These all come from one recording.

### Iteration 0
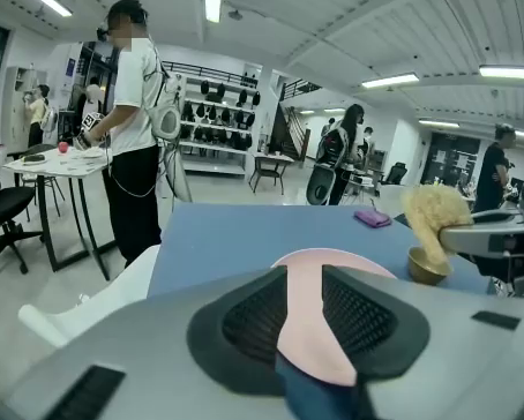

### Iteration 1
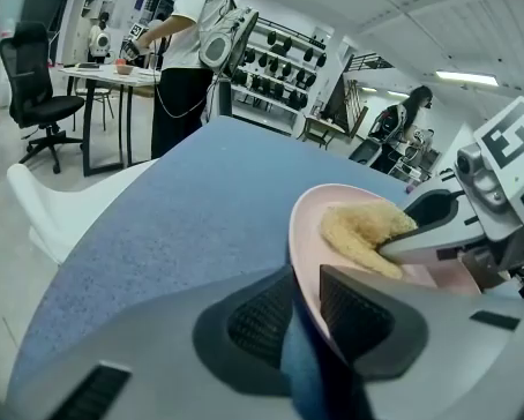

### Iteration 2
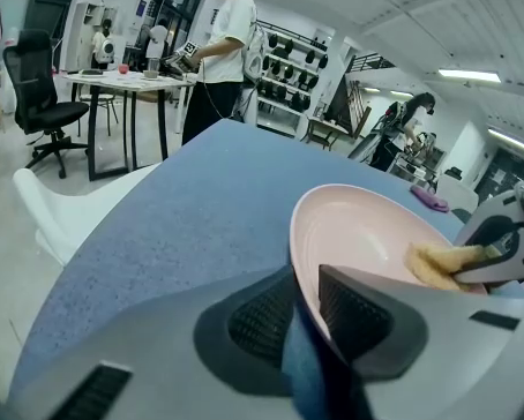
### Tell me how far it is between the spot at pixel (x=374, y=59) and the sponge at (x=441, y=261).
The 3D distance between the spot at pixel (x=374, y=59) and the sponge at (x=441, y=261) comes to 5.94 m.

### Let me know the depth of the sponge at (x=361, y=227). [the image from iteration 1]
Looking through the camera, the sponge at (x=361, y=227) is about 0.15 m away.

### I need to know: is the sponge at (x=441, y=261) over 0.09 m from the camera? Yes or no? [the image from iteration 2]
yes

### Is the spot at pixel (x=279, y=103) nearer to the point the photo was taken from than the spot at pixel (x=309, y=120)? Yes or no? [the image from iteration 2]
no

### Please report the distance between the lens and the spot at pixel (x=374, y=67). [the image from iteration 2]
The z-distance from the camera to the spot at pixel (x=374, y=67) is 3.18 m.

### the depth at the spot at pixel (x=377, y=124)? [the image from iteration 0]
Seen from the camera, the spot at pixel (x=377, y=124) lies at a depth of 3.69 m.

